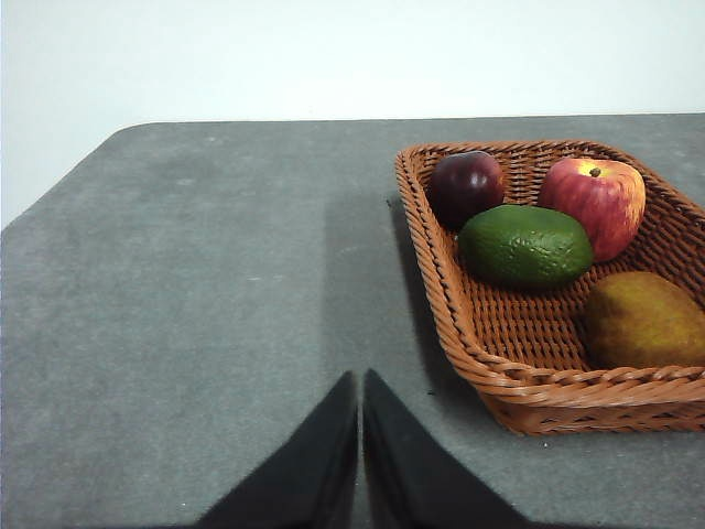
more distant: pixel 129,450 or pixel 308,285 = pixel 308,285
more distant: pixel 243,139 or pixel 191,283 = pixel 243,139
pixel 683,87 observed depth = 70.1 cm
